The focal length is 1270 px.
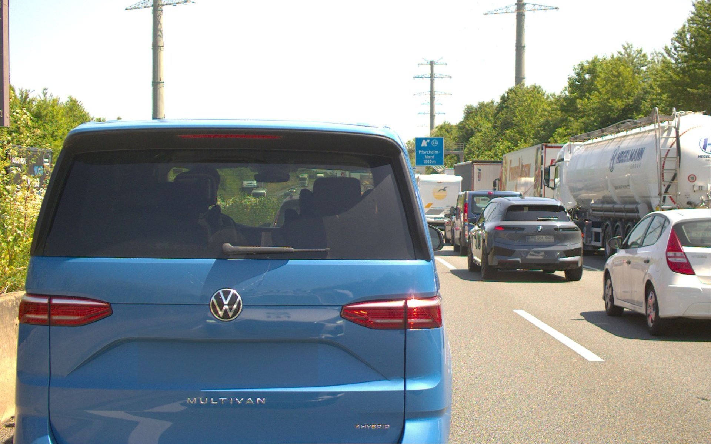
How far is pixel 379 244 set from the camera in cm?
511

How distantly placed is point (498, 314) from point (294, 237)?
1273 centimetres

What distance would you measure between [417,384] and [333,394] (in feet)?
1.11

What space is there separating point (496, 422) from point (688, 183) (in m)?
22.1

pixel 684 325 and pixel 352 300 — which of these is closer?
pixel 352 300

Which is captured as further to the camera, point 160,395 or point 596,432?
point 596,432

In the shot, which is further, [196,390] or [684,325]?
[684,325]

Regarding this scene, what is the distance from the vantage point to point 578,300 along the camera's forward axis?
2037 centimetres

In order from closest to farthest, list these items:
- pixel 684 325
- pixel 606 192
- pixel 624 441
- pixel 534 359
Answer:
pixel 624 441 < pixel 534 359 < pixel 684 325 < pixel 606 192

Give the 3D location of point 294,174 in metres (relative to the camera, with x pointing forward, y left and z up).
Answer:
(5.11, 0.24, 0.17)

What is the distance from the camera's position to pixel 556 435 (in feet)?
27.7

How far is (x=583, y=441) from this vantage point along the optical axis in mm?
8179

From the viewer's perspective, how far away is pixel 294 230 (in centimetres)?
509

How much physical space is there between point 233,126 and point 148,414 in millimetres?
1369

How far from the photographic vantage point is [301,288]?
498cm

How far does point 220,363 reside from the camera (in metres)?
5.01

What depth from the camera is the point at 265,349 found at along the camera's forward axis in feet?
16.4

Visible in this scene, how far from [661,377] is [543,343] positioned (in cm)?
243

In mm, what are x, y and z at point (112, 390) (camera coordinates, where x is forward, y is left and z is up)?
(5022, 954, -681)

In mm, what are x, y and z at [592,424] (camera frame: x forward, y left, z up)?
(8888, -1679, -1438)

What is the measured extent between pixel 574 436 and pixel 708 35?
67.4 m

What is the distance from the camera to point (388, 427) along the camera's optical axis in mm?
4992

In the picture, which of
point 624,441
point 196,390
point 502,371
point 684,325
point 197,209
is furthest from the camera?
point 684,325
